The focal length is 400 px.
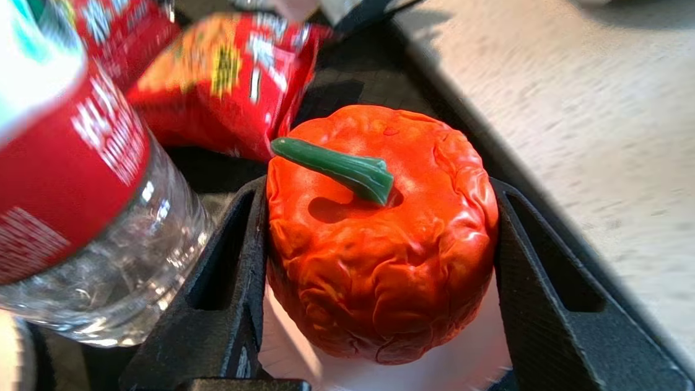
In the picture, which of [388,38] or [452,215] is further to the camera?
[388,38]

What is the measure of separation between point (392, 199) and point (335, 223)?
0.014m

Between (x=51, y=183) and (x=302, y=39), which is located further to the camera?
(x=302, y=39)

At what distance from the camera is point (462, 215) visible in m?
0.090

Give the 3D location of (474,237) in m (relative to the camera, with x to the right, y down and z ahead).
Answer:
(0.029, 0.009, 0.090)

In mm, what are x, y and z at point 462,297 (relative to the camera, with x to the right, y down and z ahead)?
(26, 23, 90)

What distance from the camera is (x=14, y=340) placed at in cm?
14.9

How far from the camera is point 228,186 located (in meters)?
0.190

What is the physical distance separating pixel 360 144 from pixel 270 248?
0.116 ft

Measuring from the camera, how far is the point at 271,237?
3.79 inches

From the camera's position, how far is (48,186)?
9.4cm

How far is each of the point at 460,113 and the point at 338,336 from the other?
5.12 inches

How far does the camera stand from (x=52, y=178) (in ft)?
0.310

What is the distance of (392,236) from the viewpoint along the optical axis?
86mm

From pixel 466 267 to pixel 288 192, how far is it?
4.5cm

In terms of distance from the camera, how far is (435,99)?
192mm

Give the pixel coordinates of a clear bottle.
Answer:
[65,214]

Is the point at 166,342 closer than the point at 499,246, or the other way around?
the point at 166,342
